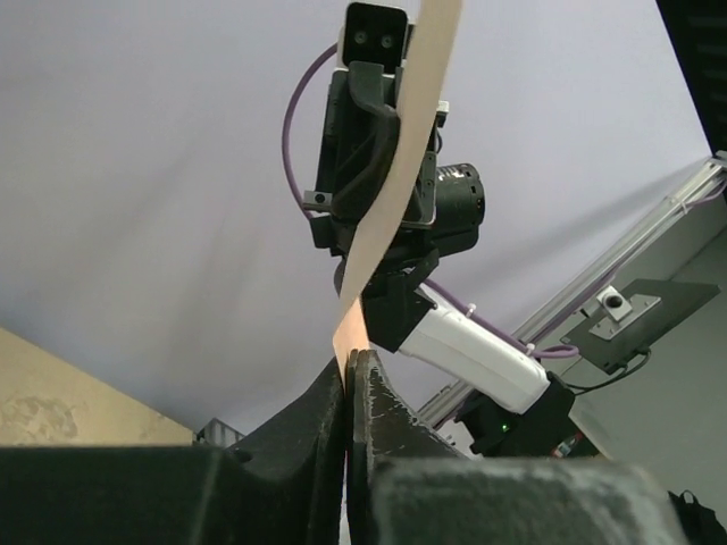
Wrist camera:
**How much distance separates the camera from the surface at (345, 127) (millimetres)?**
Roughly 301 mm.

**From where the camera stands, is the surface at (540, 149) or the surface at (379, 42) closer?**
The surface at (379, 42).

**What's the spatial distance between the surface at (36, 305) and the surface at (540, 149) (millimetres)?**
Roughly 735 mm.

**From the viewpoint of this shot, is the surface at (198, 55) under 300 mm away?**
No.

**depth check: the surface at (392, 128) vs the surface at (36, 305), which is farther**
The surface at (36, 305).

